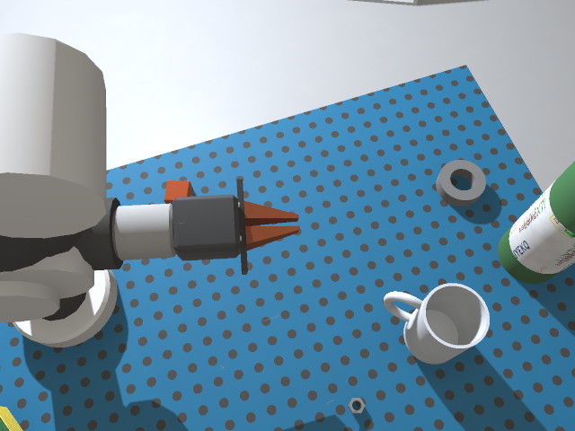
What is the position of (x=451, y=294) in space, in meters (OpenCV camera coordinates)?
(0.176, 0.084, 0.561)

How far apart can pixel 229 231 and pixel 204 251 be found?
32mm

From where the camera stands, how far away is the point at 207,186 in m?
0.71

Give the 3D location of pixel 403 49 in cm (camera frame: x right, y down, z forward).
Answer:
(40.0, -57.0, 179.7)

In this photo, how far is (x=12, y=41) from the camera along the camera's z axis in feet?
1.05

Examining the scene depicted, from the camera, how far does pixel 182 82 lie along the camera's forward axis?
1763 mm

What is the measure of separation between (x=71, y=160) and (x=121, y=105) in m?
1.52

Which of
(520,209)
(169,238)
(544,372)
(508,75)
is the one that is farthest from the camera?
(508,75)

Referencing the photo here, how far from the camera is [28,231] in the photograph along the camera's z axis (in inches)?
13.83

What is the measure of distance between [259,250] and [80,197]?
365mm

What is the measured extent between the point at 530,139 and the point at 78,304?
4.867ft

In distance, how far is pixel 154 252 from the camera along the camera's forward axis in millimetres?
503

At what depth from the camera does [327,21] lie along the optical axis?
1.86m

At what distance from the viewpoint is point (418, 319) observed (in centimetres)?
54.5

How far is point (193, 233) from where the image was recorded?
49.6 cm

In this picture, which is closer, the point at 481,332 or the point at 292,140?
the point at 481,332

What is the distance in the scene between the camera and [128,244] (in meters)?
0.49

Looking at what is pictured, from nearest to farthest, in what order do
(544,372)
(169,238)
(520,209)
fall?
(169,238) → (544,372) → (520,209)

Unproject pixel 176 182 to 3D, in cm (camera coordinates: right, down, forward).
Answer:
(-14.4, -4.3, 67.8)

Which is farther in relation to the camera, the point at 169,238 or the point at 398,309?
the point at 398,309

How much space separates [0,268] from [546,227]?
519 mm

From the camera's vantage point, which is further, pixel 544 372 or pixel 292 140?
pixel 292 140

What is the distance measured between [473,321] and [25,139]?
0.46 meters
